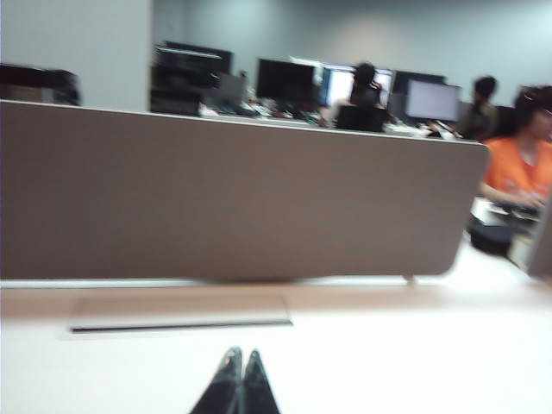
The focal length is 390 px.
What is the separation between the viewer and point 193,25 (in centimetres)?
530.7

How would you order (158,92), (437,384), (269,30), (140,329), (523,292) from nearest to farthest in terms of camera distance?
(437,384)
(140,329)
(523,292)
(158,92)
(269,30)

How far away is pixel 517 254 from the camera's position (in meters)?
1.099

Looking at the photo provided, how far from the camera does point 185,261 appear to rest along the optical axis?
769mm

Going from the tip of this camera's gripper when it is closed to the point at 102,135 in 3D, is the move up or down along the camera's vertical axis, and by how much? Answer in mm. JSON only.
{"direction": "up", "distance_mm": 157}

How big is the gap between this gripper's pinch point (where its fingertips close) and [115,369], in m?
0.568

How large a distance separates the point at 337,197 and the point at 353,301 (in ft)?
0.735

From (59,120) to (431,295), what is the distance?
80.9 centimetres

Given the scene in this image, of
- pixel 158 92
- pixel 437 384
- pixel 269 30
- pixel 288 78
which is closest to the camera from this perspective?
pixel 437 384

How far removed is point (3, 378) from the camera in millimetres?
533

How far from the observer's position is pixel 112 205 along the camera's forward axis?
2.282ft

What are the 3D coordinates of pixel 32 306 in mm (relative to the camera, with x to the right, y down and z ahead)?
(-439, 172, 688)

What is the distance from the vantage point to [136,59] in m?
2.239

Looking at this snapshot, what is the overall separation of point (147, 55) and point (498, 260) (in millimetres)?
2105

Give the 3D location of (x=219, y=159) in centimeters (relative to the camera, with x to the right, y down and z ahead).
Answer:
(-11.4, -8.8, 69.9)

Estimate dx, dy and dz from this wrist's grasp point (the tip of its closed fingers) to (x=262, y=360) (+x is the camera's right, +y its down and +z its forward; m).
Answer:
(-0.024, 0.204, 0.530)

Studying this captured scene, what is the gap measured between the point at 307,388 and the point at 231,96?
4.013m

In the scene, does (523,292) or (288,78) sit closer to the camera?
(523,292)

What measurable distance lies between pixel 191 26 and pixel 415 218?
5336 millimetres

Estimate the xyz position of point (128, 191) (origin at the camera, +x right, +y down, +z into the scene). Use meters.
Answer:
(-0.272, -0.030, 0.691)

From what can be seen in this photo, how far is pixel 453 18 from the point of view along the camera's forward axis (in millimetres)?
4940

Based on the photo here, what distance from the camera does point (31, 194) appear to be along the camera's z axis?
2.171 feet

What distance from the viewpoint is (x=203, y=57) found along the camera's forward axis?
4.248 metres

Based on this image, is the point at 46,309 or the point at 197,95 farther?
the point at 197,95

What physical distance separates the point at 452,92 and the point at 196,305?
3.261 meters

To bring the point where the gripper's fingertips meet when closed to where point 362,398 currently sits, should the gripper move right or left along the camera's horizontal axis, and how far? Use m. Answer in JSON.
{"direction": "right", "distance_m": 0.124}

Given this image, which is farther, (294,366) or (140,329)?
(140,329)
